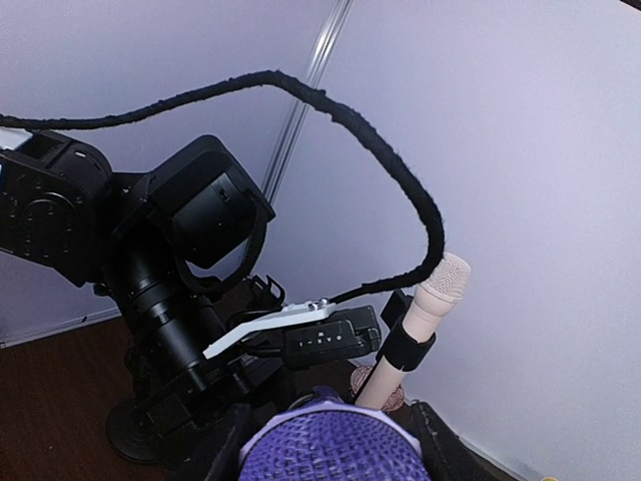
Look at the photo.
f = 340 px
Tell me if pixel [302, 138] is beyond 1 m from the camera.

No

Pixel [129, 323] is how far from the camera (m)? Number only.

0.185

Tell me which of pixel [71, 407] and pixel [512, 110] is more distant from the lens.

pixel [512, 110]

